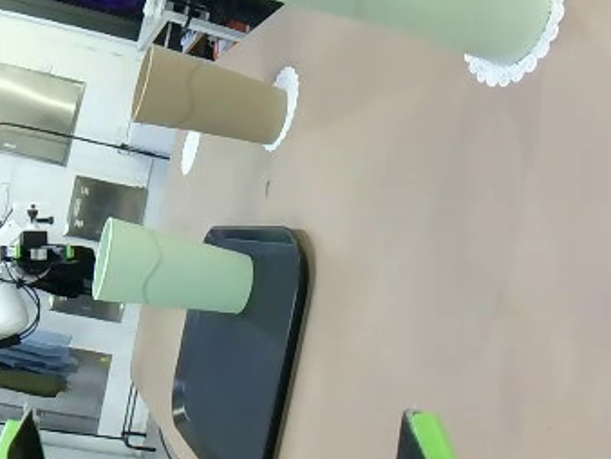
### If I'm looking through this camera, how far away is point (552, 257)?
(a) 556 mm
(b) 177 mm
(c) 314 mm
c

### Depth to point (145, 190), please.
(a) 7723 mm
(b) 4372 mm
b

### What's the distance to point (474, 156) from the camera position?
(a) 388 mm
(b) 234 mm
a

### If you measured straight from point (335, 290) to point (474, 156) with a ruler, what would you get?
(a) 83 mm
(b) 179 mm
b

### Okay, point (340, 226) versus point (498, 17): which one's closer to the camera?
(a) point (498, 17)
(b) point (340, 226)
a

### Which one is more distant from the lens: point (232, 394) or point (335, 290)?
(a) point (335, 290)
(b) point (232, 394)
b

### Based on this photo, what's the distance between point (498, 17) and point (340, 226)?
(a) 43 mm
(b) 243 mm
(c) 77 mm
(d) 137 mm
b

